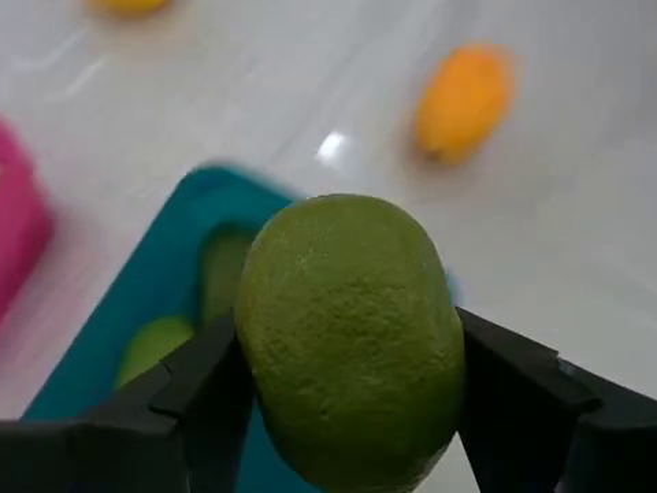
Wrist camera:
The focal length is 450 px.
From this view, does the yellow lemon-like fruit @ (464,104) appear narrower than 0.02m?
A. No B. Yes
A
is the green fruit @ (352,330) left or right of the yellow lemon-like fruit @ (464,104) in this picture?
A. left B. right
A
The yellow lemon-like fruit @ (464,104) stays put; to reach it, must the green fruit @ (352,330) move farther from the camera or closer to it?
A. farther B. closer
A
